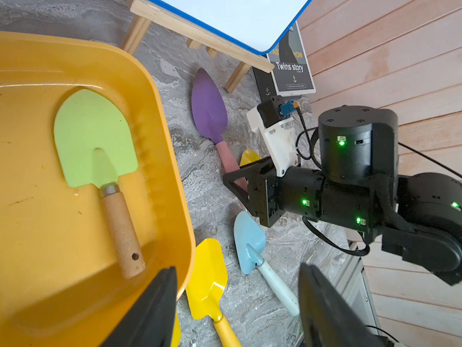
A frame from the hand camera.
The axial distance from the jaws to the purple-bladed shovel is 292 mm.
The side of the gripper that the purple-bladed shovel is on is the left.
